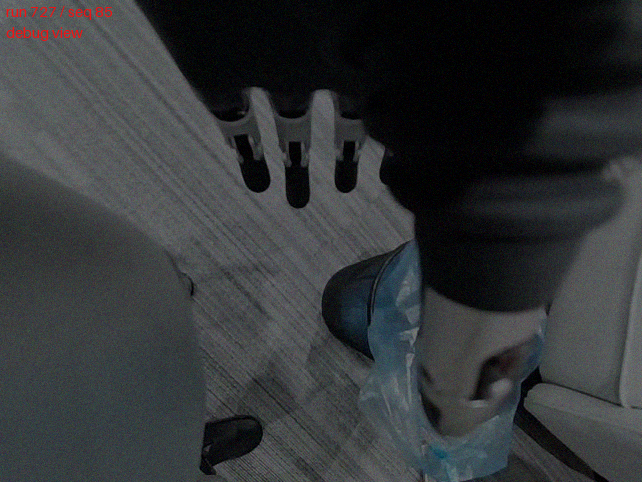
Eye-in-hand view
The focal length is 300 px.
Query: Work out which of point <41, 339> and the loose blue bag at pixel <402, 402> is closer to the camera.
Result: Point <41, 339>.
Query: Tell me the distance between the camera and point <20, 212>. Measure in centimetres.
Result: 15.0 centimetres.
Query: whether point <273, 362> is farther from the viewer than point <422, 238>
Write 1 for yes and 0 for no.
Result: 1
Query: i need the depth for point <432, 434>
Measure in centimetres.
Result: 29.6 centimetres.
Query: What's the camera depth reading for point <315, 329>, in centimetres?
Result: 60.4 centimetres.
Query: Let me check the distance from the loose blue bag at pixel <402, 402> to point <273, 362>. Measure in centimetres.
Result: 32.2 centimetres.
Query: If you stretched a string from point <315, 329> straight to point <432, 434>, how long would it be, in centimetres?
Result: 33.5 centimetres.
